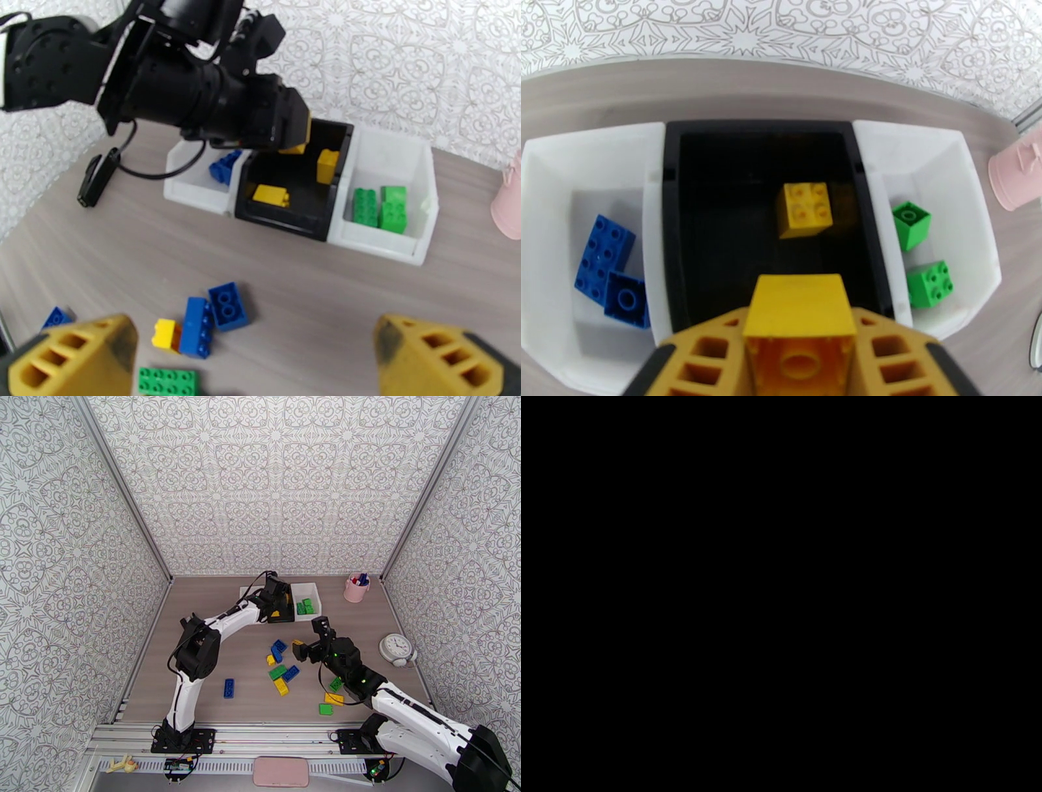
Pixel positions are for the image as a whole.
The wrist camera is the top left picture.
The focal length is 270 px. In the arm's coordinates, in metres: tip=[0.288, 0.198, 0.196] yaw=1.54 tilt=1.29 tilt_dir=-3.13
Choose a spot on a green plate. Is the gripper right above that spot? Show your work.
Green plate: at (168, 381)
Spot straight below the gripper: (288, 387)
Gap right in the picture ≈ -0.117 m
Gap up in the picture ≈ -0.001 m
Picture right, in the arm's axes = (cos(yaw), sin(yaw)) = (cos(1.54), sin(1.54)) = (0.031, 1.000)
Picture up, in the arm's axes = (-sin(yaw), cos(yaw)) = (-1.000, 0.031)
Move = gap right · picture right + gap up · picture up = -0.117 · (0.031, 1.000) + (-0.001) · (-1.000, 0.031) = (-0.003, -0.117) m
Goal = tip + move = (0.288, 0.198) + (-0.003, -0.117) = (0.285, 0.081) m
Distance to move = √((-0.003)² + (-0.117)²) = 0.117 m
Lined up (within 0.02 m)? 0.117 ≥ 0.02, so no
